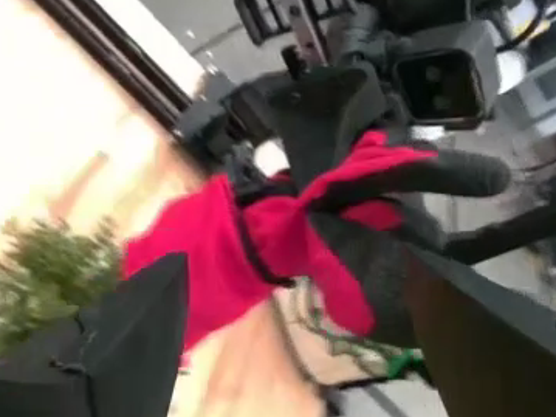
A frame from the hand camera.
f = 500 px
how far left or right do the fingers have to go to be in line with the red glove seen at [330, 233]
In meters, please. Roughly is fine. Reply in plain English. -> The off-center distance of the red glove seen at [330, 233] from the gripper centerline is 0.02 meters to the right.
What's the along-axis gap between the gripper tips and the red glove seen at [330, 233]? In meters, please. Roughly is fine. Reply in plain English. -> Along where the gripper points, the separation between its tips and the red glove seen at [330, 233] is 0.08 meters.
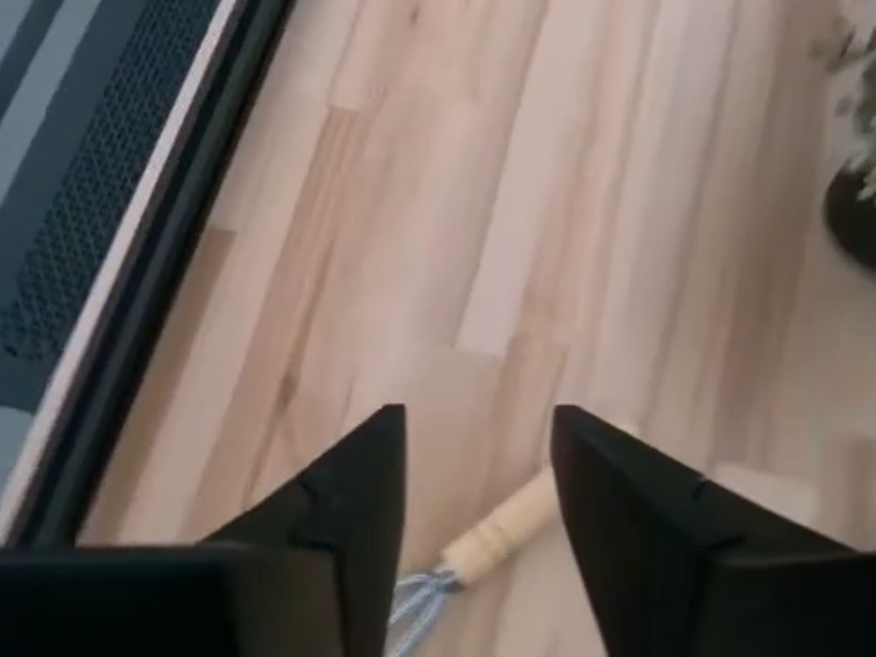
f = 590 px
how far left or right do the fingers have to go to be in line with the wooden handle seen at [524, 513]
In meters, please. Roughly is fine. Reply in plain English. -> The off-center distance of the wooden handle seen at [524, 513] from the gripper centerline is 0.03 meters to the right.
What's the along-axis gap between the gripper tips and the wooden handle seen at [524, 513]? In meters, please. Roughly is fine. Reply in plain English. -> Along where the gripper points, the separation between its tips and the wooden handle seen at [524, 513] is 0.11 meters.
